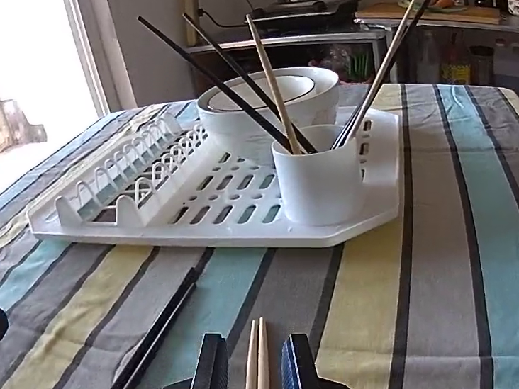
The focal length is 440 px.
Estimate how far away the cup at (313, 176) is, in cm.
33.8
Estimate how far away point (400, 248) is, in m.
0.314
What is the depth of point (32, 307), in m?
0.336
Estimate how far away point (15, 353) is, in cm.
29.2
